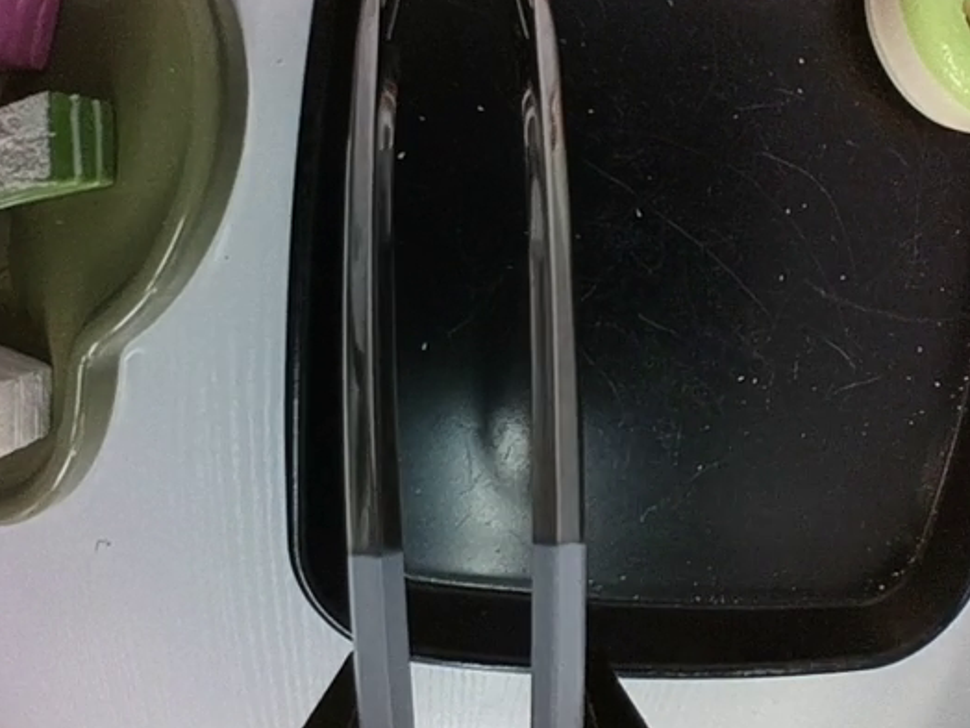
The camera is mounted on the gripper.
To back off from the green doughnut at <959, 19>, should the gripper head right or left in the camera's view?
(1) right
(2) left
-> (2)
With x growing to the right, is centre_x minus the black tray at <735, 371>'s x less than zero?
(1) no
(2) yes
-> (2)
